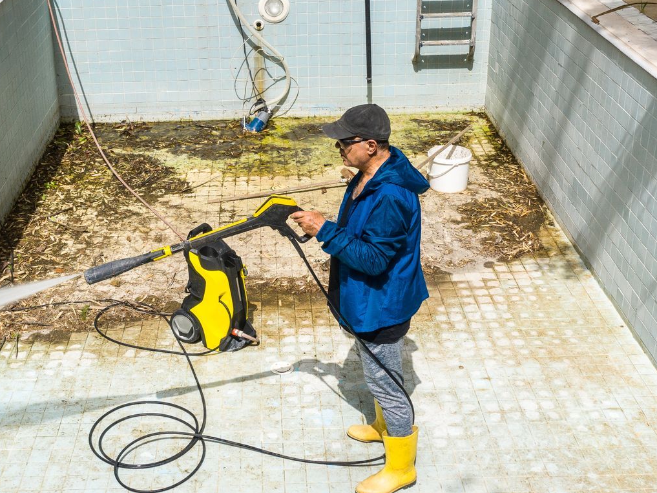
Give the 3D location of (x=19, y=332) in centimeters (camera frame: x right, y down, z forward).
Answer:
(-172, 48, 519)

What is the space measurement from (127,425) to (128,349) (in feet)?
2.27

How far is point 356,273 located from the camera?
3734 mm

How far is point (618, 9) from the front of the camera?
6.26 metres

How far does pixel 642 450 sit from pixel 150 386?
2.33 metres

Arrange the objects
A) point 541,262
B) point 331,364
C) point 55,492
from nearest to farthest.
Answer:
point 55,492
point 331,364
point 541,262

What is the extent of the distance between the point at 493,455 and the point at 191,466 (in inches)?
52.5

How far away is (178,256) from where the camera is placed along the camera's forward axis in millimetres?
6112

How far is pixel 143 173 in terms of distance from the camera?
7.33 metres

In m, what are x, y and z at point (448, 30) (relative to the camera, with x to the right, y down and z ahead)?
(1.07, -1.93, 8.44)

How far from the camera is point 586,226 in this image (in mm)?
5985

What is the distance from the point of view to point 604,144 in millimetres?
5650

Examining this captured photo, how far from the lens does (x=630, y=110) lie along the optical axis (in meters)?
5.25

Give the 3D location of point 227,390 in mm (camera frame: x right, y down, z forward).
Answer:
(-504, 716, 4730)

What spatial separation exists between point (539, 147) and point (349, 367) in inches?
114

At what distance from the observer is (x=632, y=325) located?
5.23 meters

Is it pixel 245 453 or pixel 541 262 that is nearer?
pixel 245 453

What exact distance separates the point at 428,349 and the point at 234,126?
155 inches

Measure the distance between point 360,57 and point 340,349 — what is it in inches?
160

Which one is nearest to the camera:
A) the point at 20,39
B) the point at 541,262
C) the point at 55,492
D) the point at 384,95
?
the point at 55,492

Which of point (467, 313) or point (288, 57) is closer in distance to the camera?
point (467, 313)

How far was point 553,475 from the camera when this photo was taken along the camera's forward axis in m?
4.16

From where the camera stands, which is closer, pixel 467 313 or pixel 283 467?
pixel 283 467
